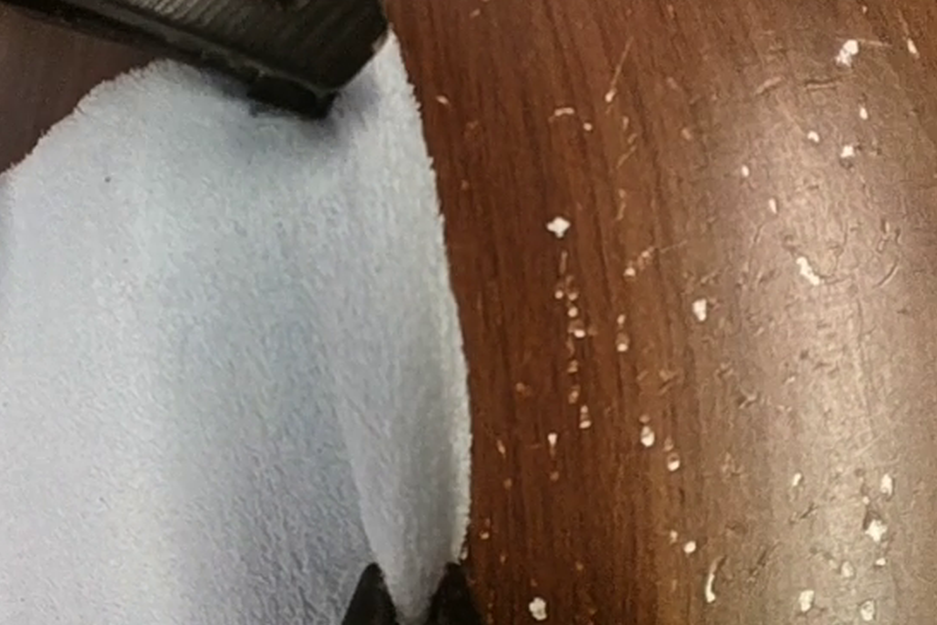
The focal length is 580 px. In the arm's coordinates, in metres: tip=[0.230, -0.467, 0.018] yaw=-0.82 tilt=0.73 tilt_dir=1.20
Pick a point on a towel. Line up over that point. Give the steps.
Towel: at (155, 391)
Where the gripper would land: (422, 584)
Gap right in the image ≈ -0.059 m
Gap up in the image ≈ 0.035 m
Image right, in the arm's axes = (cos(yaw), sin(yaw)) = (cos(-0.82), sin(-0.82)) = (0.682, -0.731)
Image up, in the arm's axes = (-sin(yaw), cos(yaw)) = (0.731, 0.682)
Move = gap right * image right + gap up * image up = -0.059 * (0.682, -0.731) + 0.035 * (0.731, 0.682) = (-0.015, 0.067) m
Target = tip + move = (0.230, -0.467) + (-0.015, 0.067) = (0.215, -0.400) m
Distance to move = sqrt((-0.015)^2 + 0.067^2) = 0.069 m
Lined up before the move (within 0.02 m)? 0.069 >= 0.02, so no
